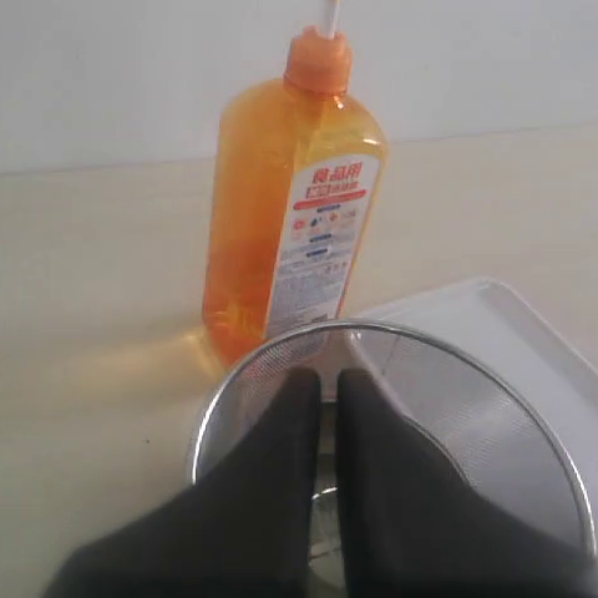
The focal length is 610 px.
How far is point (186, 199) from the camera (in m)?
0.605
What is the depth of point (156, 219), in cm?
57.3
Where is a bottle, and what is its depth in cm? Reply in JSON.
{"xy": [300, 148], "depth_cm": 33.1}
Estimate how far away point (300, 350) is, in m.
0.397
